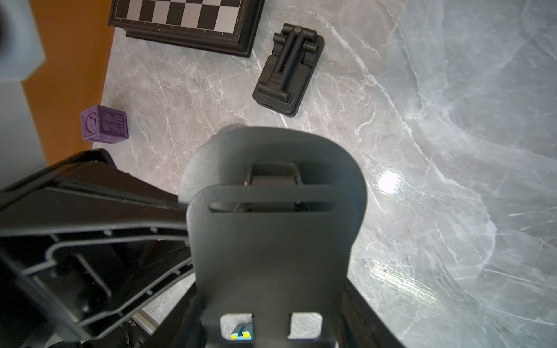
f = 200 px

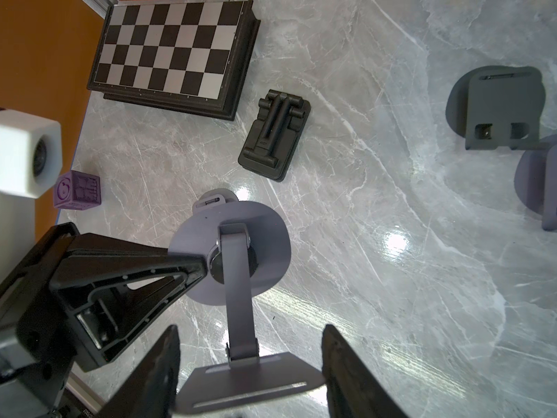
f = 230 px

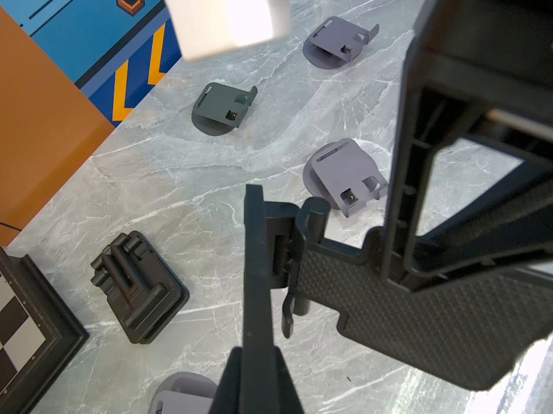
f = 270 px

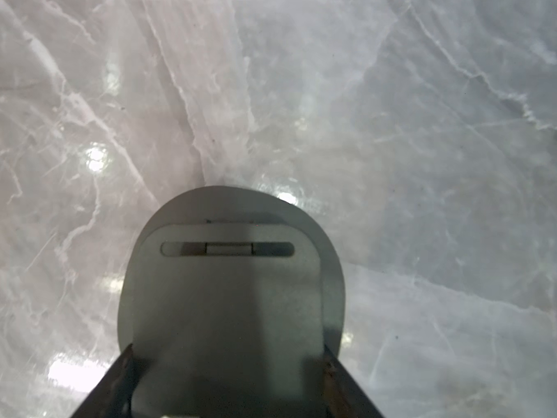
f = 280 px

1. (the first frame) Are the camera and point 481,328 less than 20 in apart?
Yep.
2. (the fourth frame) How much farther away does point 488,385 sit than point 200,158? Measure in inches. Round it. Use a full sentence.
Point 488,385 is more remote from the camera than point 200,158 by 1 in.
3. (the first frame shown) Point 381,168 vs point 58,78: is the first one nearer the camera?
Yep.
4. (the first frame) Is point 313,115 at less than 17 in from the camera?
Yep.
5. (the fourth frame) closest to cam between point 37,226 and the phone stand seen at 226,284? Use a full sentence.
Comparing point 37,226 and the phone stand seen at 226,284, the smaller distance from the camera belongs to the phone stand seen at 226,284.
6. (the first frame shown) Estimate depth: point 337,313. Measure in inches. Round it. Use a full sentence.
Point 337,313 is at a depth of 3 in.
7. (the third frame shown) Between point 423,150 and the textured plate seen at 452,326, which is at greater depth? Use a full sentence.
Of point 423,150 and the textured plate seen at 452,326, the more distant from the viewpoint is the textured plate seen at 452,326.
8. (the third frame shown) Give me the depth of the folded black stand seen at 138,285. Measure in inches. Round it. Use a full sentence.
Judging by eye, the folded black stand seen at 138,285 is 11 in from the camera.
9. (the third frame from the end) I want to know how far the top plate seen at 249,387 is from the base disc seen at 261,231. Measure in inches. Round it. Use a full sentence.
Taking depth into account, the top plate seen at 249,387 and the base disc seen at 261,231 are 3 in apart.
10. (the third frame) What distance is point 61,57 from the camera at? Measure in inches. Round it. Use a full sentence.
The z-distance from the camera to point 61,57 is 13 in.
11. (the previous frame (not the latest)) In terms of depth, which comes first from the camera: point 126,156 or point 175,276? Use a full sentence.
Between point 126,156 and point 175,276, the lens is nearest to point 175,276.
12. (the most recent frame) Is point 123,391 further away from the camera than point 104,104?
Nope.
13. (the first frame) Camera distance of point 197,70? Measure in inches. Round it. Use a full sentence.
The camera is separated from point 197,70 by 14 in.
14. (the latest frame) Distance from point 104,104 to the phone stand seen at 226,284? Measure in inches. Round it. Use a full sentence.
The distance of the phone stand seen at 226,284 from point 104,104 is about 4 in.
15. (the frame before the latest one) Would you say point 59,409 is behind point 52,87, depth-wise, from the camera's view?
Nope.
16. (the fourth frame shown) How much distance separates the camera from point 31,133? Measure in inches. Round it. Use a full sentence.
Measured from the camera, point 31,133 is 5 in away.
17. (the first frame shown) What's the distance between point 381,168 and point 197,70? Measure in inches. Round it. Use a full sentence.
Point 197,70 lies at a distance from point 381,168 of about 14 in.
